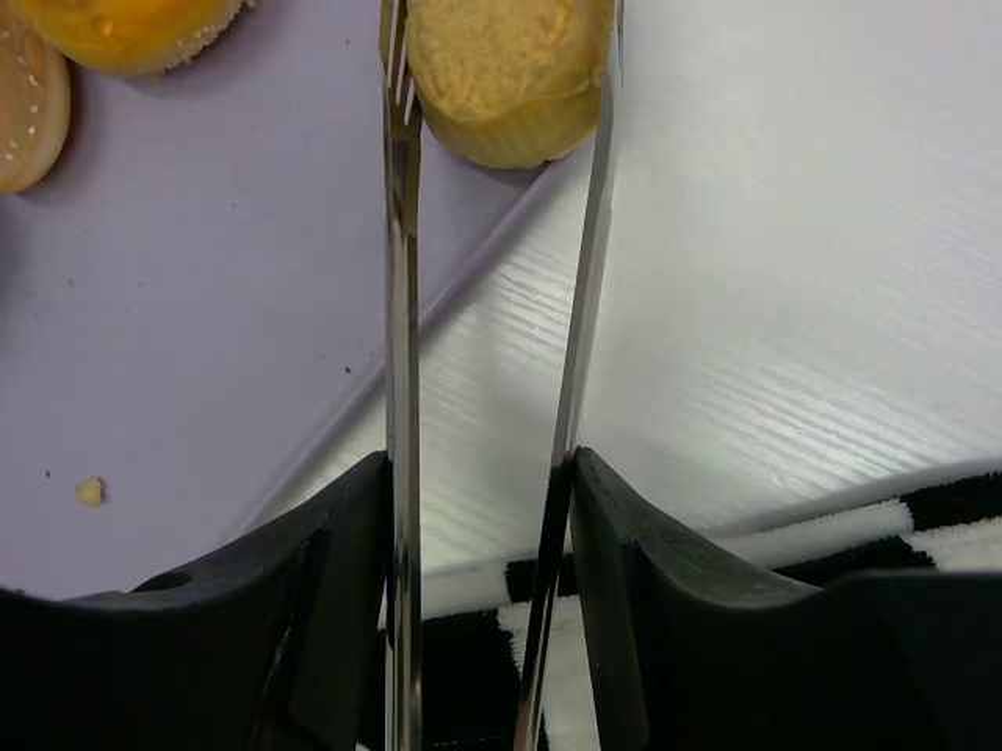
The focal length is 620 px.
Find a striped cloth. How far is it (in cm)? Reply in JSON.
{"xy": [944, 528], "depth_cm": 16.0}
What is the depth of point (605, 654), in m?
0.10
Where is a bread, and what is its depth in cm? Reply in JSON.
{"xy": [506, 71], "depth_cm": 14.2}
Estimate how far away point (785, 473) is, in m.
0.18
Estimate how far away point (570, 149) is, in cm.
15.6
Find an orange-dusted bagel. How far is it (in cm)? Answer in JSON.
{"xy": [122, 38], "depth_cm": 17.0}
